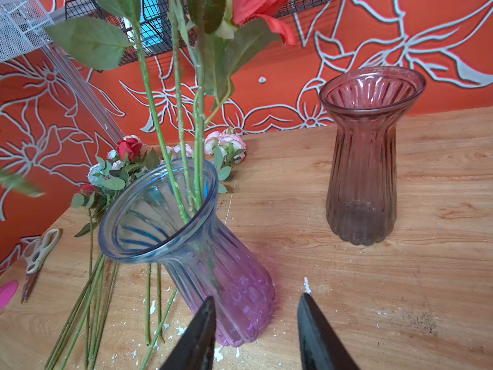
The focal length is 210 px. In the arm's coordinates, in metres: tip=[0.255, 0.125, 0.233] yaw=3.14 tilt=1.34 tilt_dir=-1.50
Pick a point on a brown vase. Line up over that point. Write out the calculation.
Brown vase: at (362, 164)
Where the gripper would land: below the image
Offset right in the image: about 0.103 m
Offset up in the image: about 0.167 m
Image right, in the arm's axes = (cos(yaw), sin(yaw)) = (cos(3.14), sin(3.14)) = (-1.000, 0.002)
Image up, in the arm's axes = (-sin(yaw), cos(yaw)) = (-0.002, -1.000)
Move = offset right * image right + offset up * image up = 0.103 * (-1.000, 0.002) + 0.167 * (-0.002, -1.000) = (-0.103, -0.167) m
New position = tip + move = (0.255, 0.125) + (-0.103, -0.167) = (0.152, -0.042) m
Length of the move = sqrt((-0.103)^2 + (-0.167)^2) = 0.196 m
Lined up to begin with (within 0.02 m)? 0.196 >= 0.02, so no
